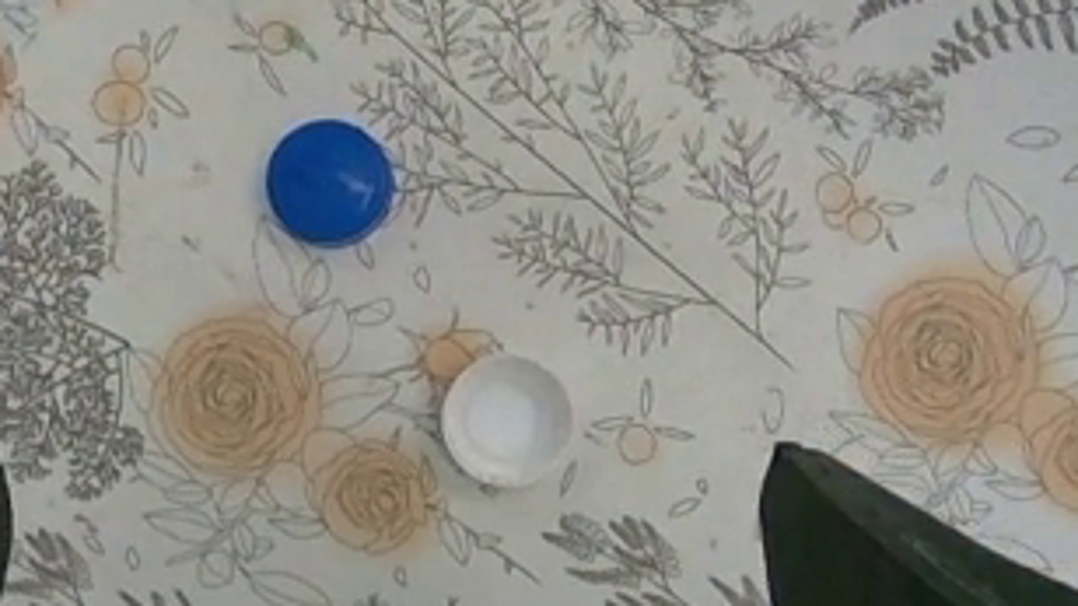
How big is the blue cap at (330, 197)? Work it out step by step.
True size: about 3.0 cm
Edges: (330, 120), (330, 246)
Size in the image = 246 - 120 = 126 px
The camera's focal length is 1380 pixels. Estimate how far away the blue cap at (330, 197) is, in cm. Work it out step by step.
Depth = focal length * true size / size in the image = 1380 * 3.0 / 126 = 32.9 cm
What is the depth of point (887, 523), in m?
0.119
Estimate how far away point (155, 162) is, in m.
0.339
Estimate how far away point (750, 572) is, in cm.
32.9
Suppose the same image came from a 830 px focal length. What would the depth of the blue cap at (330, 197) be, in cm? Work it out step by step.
Depth = focal length * true size / size in the image = 830 * 3.0 / 126 = 19.8 cm
